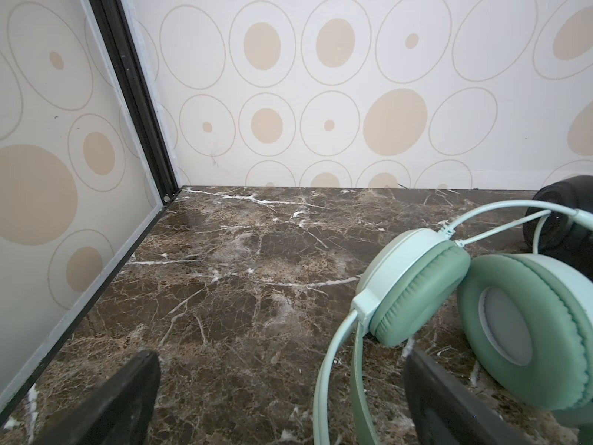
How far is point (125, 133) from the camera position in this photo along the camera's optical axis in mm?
403

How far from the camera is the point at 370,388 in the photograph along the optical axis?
0.701 ft

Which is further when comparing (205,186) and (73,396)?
(205,186)

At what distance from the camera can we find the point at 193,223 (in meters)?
0.383

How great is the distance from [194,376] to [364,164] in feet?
1.361

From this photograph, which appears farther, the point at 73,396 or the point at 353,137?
the point at 353,137

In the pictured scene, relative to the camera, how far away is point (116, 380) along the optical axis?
6.9cm

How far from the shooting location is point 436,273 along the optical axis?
0.622 ft

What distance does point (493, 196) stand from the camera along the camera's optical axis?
439 millimetres

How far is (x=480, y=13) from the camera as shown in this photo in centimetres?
36.0

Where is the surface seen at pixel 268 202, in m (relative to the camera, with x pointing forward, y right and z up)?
(0.428, -0.049, 0.032)

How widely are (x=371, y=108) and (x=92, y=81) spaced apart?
42.8 cm

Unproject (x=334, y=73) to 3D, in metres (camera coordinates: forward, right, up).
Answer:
(0.402, 0.059, 0.223)

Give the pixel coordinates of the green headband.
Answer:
(324,389)

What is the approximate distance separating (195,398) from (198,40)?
443 millimetres

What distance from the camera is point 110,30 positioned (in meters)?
0.345

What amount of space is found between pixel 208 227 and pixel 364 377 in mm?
277

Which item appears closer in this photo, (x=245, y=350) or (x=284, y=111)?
(x=245, y=350)
